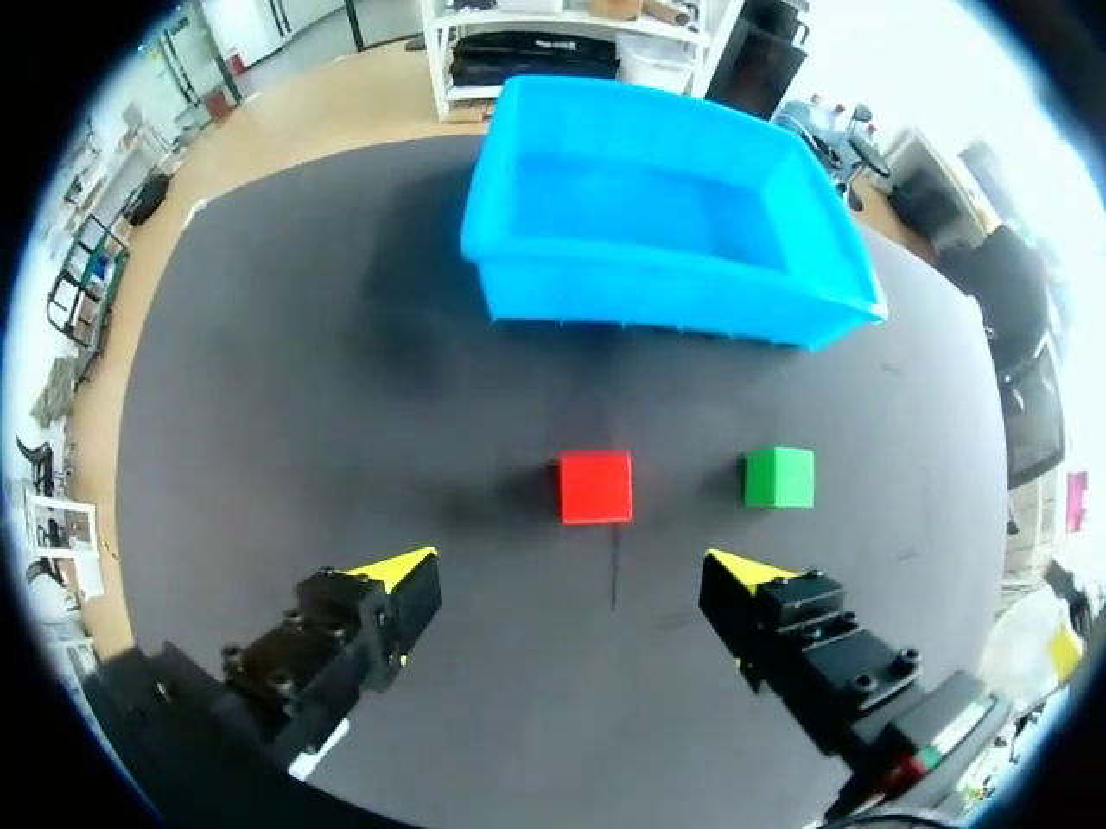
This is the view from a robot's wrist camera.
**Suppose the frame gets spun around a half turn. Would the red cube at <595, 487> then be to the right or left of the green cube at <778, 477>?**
Right.

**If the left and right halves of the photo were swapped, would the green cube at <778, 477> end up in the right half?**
No.

